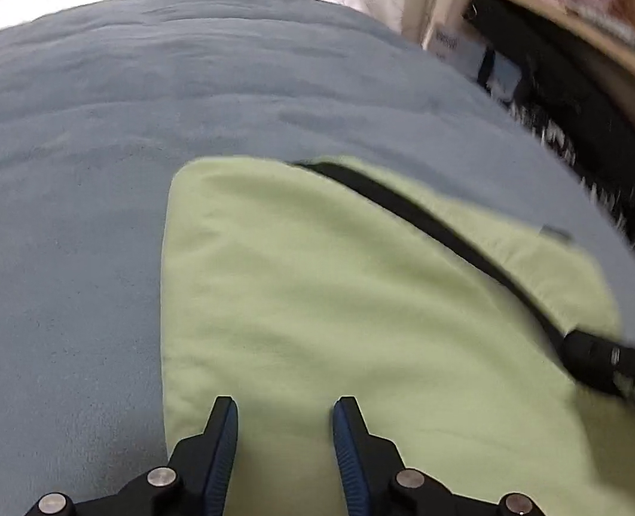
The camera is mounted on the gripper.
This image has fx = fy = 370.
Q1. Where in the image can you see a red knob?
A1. I can't tell, because I don't see any red knob.

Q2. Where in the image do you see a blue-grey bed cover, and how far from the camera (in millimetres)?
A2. [41, 241], 175 mm

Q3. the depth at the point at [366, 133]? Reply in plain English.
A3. From the lens, the point at [366, 133] is about 328 mm away.

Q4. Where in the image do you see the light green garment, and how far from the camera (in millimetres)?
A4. [341, 301], 141 mm

